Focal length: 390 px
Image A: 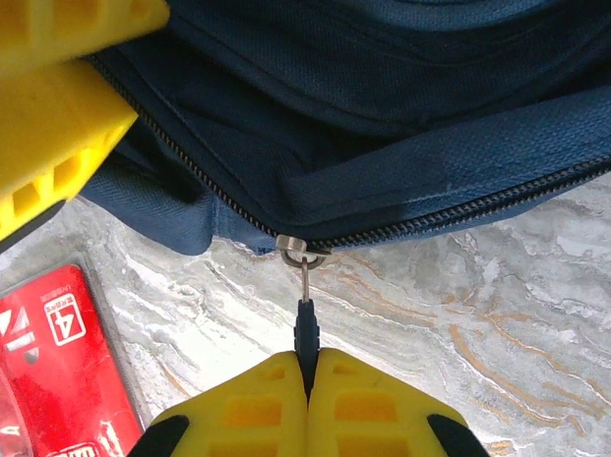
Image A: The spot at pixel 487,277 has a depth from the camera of 15.2 centimetres.
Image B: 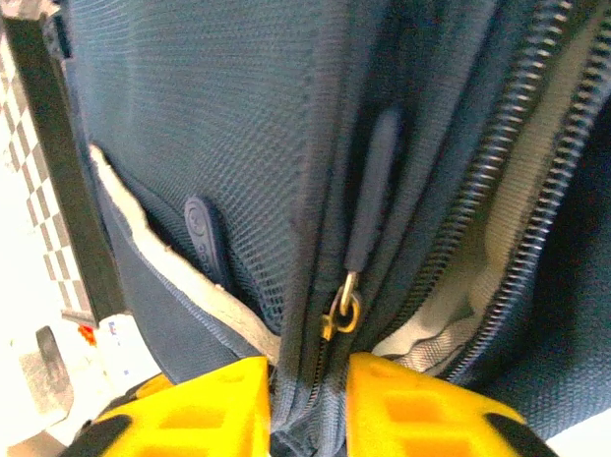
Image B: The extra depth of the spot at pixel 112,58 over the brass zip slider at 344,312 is 8.3 centimetres.
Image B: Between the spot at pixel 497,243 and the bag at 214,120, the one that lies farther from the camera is the bag at 214,120.
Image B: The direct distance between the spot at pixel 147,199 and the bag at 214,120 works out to 6.5 centimetres.
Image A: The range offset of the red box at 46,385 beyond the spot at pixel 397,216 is 9.8 centimetres.
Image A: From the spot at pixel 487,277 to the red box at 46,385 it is 21.7 centimetres.
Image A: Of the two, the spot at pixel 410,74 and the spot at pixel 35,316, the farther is the spot at pixel 35,316.
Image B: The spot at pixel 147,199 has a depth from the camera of 15.8 centimetres.
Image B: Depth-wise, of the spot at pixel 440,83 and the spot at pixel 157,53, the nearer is the spot at pixel 440,83.
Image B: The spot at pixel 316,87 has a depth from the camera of 7.6 centimetres.
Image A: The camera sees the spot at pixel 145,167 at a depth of 12.5 centimetres.
